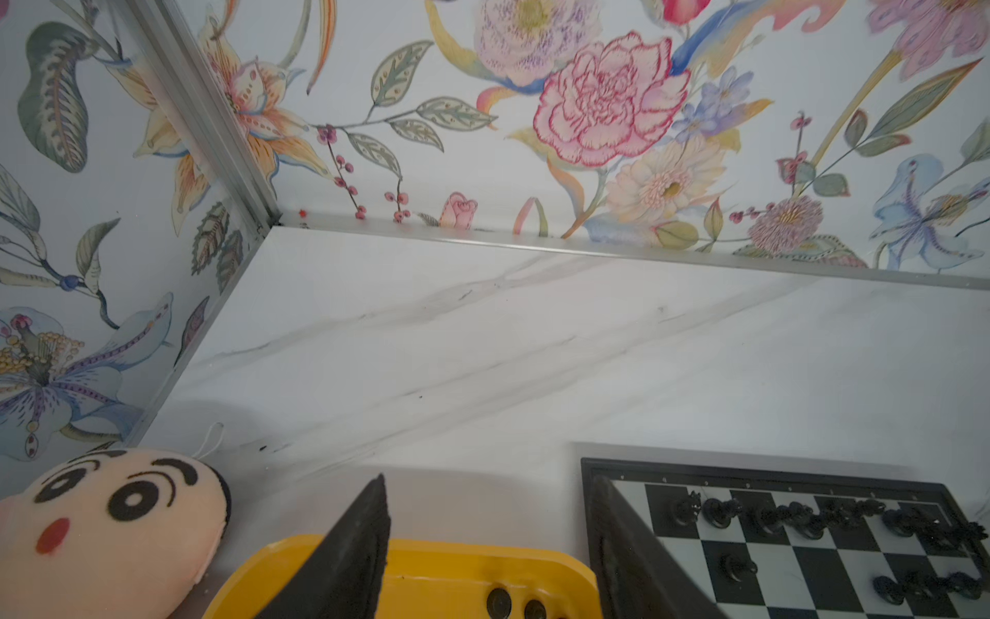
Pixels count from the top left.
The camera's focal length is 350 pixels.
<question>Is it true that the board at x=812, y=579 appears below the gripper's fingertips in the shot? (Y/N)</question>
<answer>Y.</answer>
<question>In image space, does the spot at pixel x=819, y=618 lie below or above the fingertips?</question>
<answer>The spot at pixel x=819, y=618 appears below the fingertips in the photo.</answer>
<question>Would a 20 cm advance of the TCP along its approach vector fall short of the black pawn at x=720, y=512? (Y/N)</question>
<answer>N</answer>
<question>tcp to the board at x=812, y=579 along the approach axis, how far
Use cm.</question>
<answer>Approximately 7.9 cm.</answer>
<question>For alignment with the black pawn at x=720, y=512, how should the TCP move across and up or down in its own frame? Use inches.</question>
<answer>The alignment correction needed for the black pawn at x=720, y=512 in the end effector's frame is 7.1 in to the right and 6.6 in down.</answer>
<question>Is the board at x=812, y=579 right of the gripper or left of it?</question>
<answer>Should be right.</answer>
